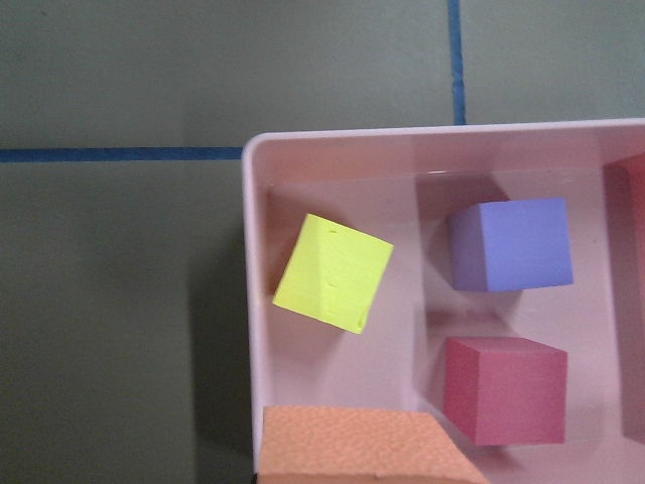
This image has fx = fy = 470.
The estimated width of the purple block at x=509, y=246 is 8.1 centimeters.
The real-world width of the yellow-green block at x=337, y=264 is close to 5.9 centimeters.
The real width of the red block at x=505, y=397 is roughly 8.3 centimeters.
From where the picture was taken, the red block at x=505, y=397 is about 30.9 centimeters away.
